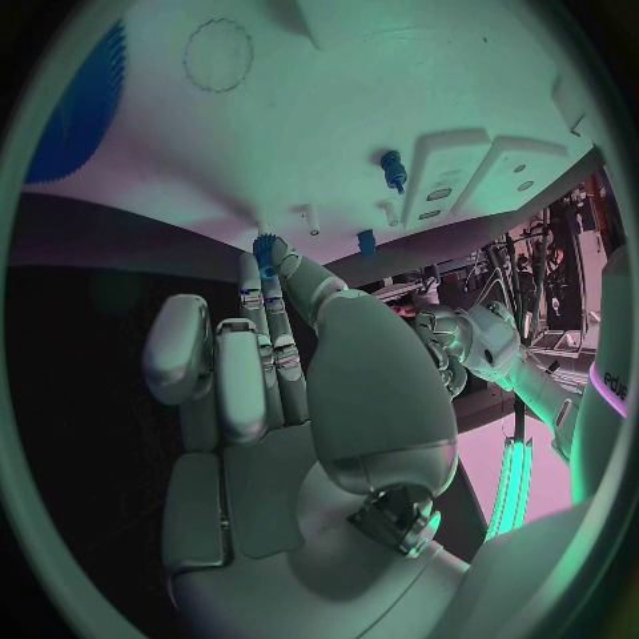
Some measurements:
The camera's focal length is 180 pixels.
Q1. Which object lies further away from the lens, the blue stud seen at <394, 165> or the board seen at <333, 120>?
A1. The blue stud

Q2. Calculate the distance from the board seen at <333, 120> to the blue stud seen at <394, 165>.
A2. 49 mm

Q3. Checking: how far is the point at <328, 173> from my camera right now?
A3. 101 mm

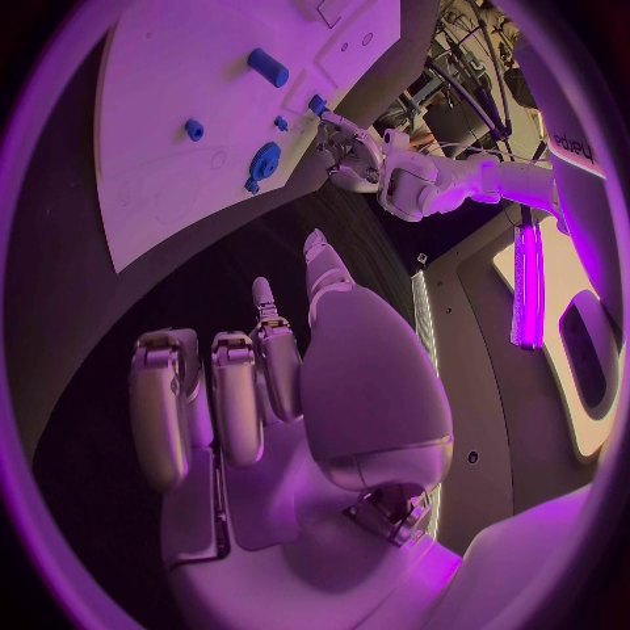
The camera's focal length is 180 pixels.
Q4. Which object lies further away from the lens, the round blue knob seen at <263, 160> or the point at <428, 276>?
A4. The point at <428, 276>

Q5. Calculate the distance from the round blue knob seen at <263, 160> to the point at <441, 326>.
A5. 1940 mm

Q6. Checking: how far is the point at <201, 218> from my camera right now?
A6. 227 mm

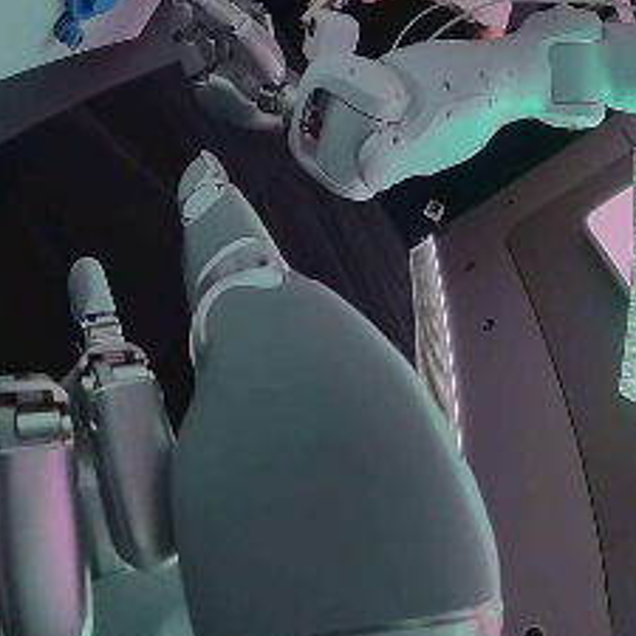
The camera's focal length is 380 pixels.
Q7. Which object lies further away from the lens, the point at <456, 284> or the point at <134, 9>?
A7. The point at <456, 284>

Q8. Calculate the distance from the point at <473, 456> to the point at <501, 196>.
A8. 1704 mm

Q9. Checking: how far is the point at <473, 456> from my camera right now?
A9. 1520 mm

